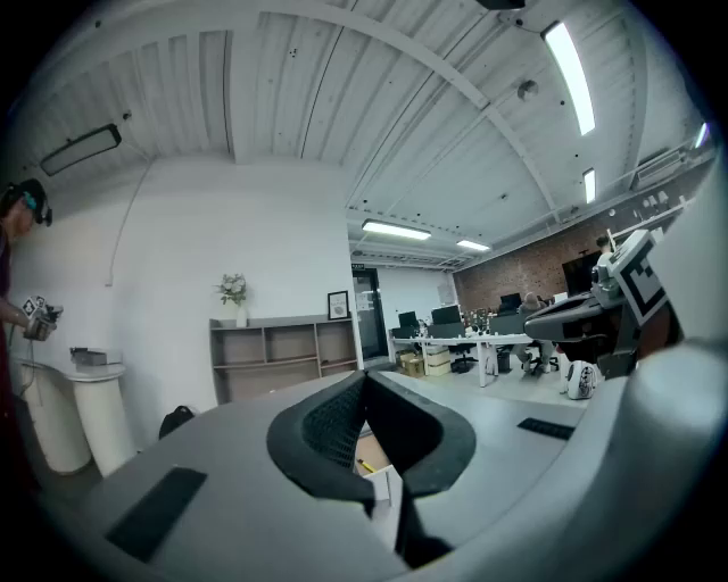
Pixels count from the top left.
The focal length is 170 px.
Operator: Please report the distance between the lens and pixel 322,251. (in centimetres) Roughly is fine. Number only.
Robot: 133
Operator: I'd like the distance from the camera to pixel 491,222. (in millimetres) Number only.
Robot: 3241
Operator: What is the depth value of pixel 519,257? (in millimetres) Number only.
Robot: 3930
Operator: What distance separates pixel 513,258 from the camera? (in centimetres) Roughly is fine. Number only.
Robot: 408
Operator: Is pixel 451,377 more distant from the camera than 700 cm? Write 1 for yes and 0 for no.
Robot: 0
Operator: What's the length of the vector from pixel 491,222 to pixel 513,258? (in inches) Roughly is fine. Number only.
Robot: 72
